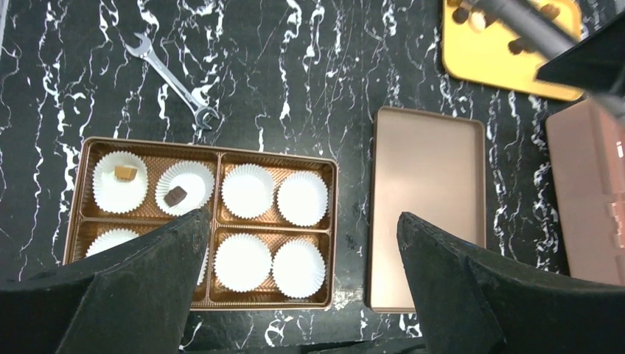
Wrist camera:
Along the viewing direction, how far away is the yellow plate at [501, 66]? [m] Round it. 0.59 m
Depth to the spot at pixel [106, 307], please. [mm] 74 mm
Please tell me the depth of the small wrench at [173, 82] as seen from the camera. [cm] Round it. 46 cm
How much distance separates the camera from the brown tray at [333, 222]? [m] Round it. 0.43 m
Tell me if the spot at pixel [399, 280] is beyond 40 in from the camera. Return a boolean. false
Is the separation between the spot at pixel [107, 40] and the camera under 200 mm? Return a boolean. false
